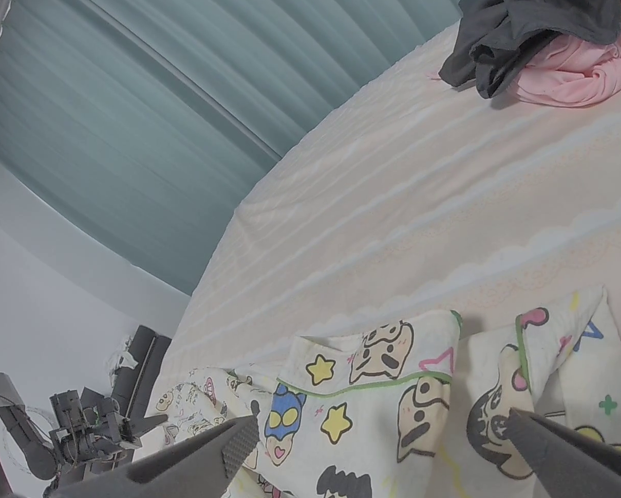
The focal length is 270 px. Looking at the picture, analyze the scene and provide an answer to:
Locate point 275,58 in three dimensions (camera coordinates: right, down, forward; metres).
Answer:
(-0.213, -0.927, 1.201)

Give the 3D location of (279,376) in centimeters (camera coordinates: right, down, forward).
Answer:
(-2.7, 9.7, 19.4)

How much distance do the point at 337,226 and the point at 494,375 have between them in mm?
277

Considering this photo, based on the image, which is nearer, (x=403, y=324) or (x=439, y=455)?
(x=439, y=455)

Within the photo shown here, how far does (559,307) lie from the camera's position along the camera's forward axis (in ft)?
0.250

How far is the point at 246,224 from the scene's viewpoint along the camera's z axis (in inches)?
36.76

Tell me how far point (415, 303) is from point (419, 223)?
0.268 feet

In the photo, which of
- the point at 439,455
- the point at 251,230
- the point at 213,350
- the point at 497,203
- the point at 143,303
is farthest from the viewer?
the point at 143,303

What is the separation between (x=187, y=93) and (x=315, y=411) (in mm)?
1665

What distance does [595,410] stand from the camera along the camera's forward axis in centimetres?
5.5

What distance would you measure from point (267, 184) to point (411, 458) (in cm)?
112.9

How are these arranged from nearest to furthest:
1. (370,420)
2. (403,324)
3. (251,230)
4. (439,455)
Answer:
1. (439,455)
2. (370,420)
3. (403,324)
4. (251,230)

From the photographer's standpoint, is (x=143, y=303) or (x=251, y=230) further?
(x=143, y=303)

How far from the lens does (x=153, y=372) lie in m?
1.875

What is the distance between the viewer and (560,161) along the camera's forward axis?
0.441 feet

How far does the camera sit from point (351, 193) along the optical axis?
383mm

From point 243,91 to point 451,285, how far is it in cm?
150.6

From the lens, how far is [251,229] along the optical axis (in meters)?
0.804

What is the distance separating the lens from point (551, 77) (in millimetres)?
155

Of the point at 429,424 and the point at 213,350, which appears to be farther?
the point at 213,350

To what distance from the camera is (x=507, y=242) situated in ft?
0.456

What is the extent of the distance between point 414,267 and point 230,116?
151.2 centimetres

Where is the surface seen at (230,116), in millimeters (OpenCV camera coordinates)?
(-454, -717, 1407)
